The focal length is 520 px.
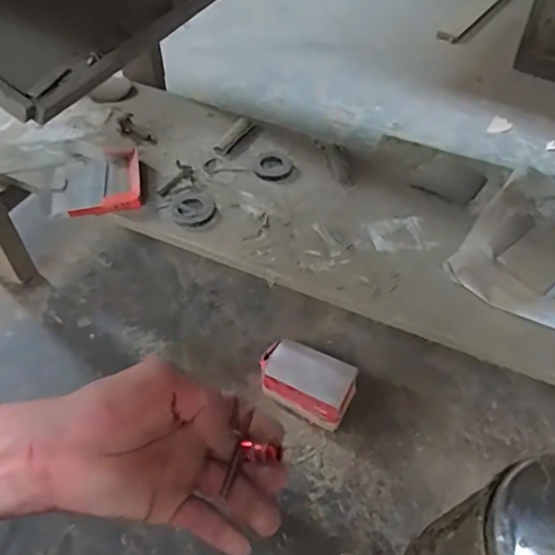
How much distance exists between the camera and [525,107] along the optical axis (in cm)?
132.2

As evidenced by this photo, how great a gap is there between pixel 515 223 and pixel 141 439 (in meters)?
0.662

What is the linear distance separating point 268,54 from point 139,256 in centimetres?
83.0

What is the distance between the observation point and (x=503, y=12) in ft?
5.686

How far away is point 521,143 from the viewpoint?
4.025ft

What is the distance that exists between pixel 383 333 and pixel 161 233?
0.387 metres

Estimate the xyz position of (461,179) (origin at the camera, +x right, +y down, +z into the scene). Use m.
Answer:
(0.306, -0.163, 0.861)

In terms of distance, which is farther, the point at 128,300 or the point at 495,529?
the point at 128,300

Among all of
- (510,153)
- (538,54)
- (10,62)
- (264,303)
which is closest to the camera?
(10,62)

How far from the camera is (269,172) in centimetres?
85.6

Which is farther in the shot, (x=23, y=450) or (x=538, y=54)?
(x=538, y=54)

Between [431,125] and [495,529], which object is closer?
[495,529]

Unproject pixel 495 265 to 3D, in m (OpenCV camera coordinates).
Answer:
(0.303, -0.016, 0.721)

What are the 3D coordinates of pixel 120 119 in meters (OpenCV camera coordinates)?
(-0.281, -0.284, 0.929)

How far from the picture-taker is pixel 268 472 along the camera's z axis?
0.341 m

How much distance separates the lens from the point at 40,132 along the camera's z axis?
3.060 feet

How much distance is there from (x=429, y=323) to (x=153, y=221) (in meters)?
0.420

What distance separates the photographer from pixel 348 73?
140.4 cm

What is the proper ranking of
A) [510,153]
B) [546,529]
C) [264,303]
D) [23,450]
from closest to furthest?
[546,529], [23,450], [264,303], [510,153]

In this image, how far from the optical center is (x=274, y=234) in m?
0.762

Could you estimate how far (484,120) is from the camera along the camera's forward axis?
1275 mm

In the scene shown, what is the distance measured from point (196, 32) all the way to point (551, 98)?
0.980 meters

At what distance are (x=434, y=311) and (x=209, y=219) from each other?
35.1cm
